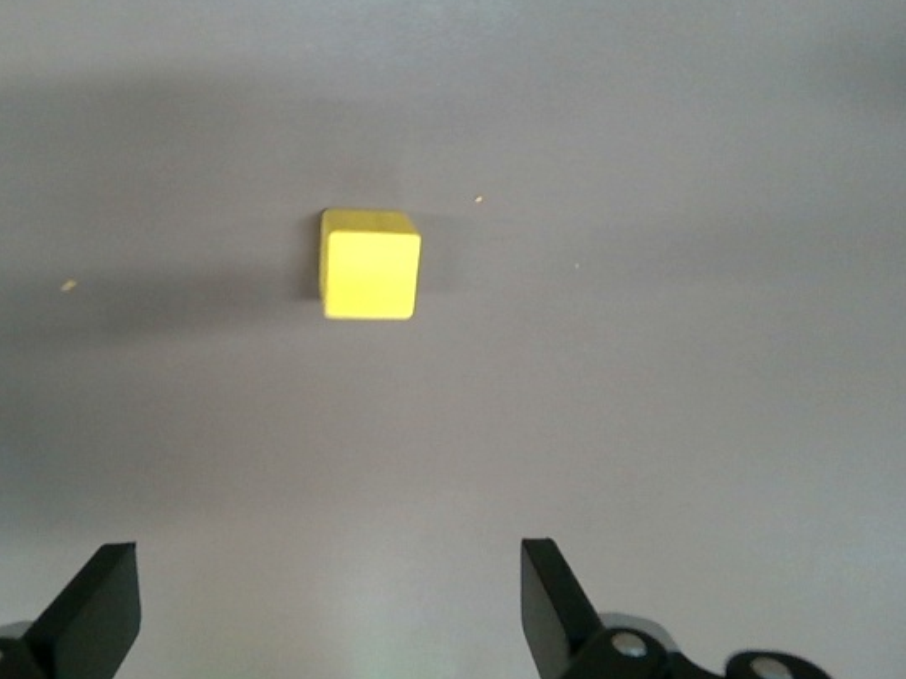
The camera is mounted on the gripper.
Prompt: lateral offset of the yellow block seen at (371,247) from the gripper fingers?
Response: Just about 12 mm right.

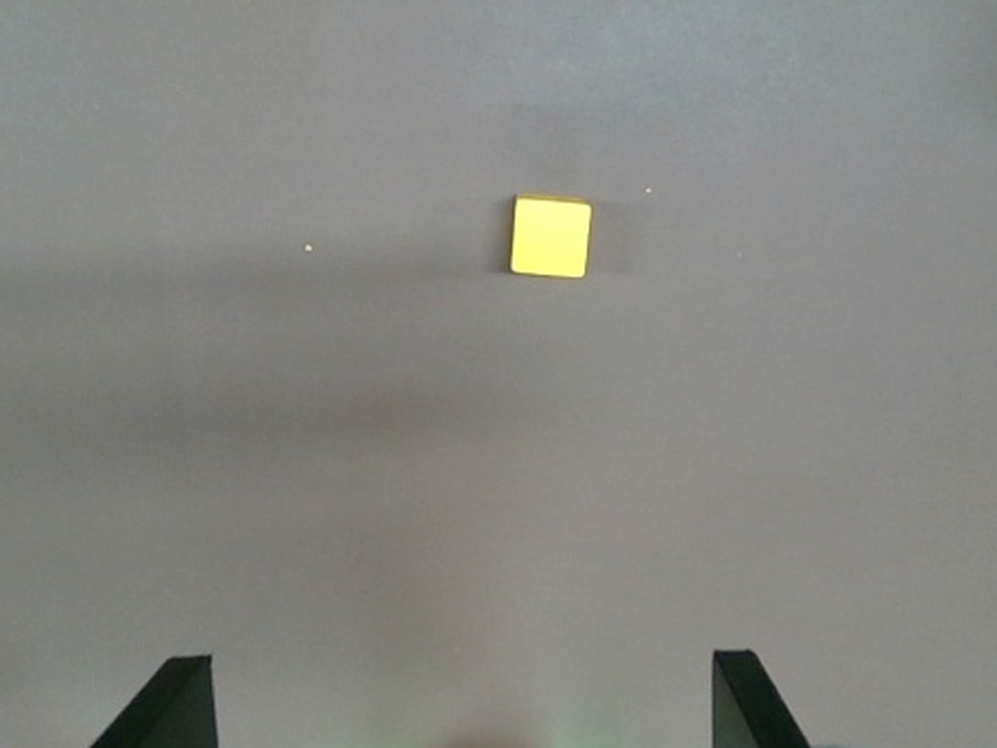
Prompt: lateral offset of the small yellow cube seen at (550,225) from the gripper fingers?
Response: Just about 35 mm right.

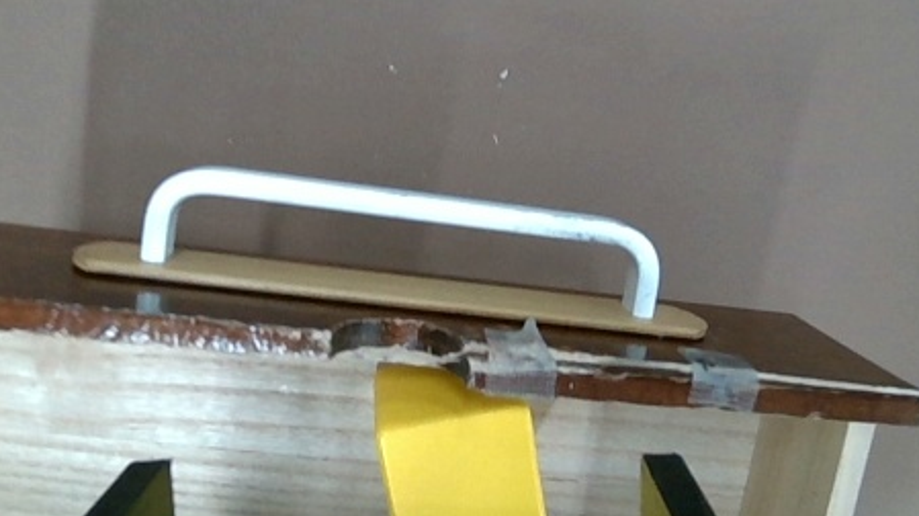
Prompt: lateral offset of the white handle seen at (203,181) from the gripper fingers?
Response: Just about 65 mm left.

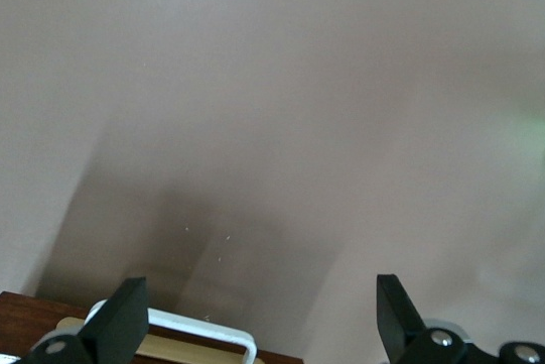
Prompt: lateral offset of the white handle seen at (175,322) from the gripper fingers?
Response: Just about 92 mm left.

